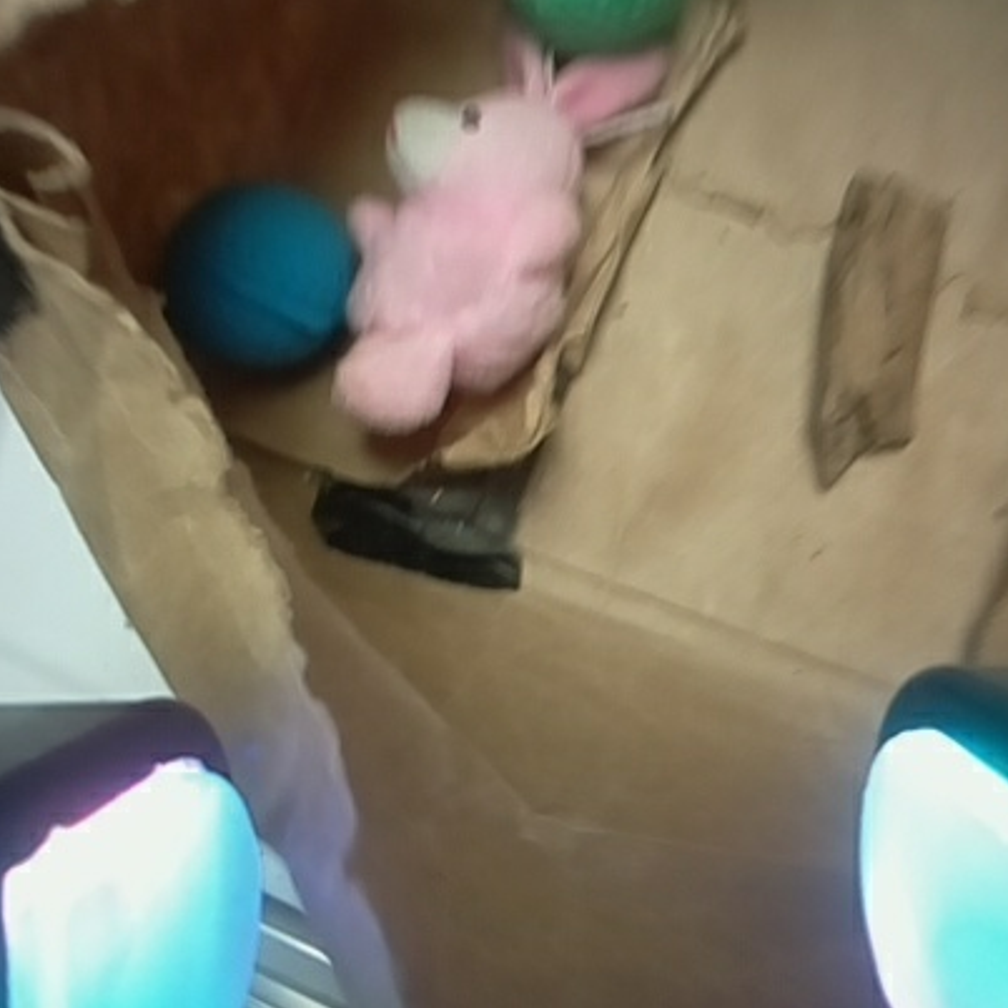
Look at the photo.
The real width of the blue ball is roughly 4 cm.
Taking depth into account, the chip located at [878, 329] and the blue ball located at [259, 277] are 12 cm apart.
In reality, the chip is 2 cm wide.
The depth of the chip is 16 cm.
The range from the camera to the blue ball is 16 cm.
